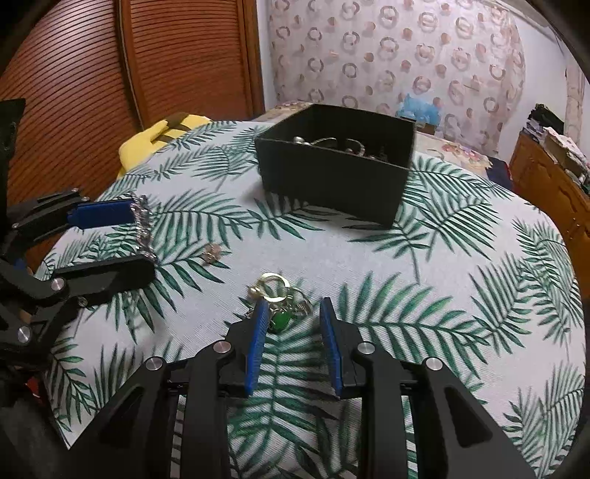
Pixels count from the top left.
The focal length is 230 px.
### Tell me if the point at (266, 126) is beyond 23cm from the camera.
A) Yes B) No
A)

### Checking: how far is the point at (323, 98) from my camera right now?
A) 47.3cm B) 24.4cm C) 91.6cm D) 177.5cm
D)

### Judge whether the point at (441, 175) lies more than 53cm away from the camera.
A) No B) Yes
A)

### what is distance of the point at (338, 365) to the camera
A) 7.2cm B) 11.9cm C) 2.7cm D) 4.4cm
A)

